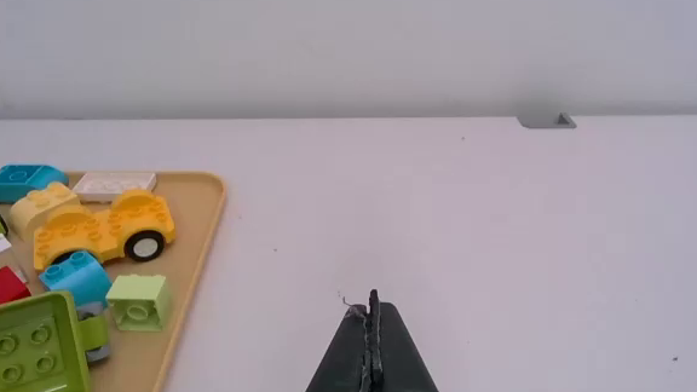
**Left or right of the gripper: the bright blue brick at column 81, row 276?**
Left!

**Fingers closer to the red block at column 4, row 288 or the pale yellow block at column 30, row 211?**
The red block.

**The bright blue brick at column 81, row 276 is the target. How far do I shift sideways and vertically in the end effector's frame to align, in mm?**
Go 187mm to the left and 131mm down.

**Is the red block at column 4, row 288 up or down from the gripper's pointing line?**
For pointing at the red block at column 4, row 288, the required vertical shift in the tool frame is down.

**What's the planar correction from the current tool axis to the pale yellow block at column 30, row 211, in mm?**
It's 272mm to the left and 131mm down in the gripper's frame.

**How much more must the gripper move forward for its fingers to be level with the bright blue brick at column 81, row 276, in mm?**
Close to 173mm.

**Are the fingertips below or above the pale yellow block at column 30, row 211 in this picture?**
In the picture, the fingertips are below the pale yellow block at column 30, row 211.

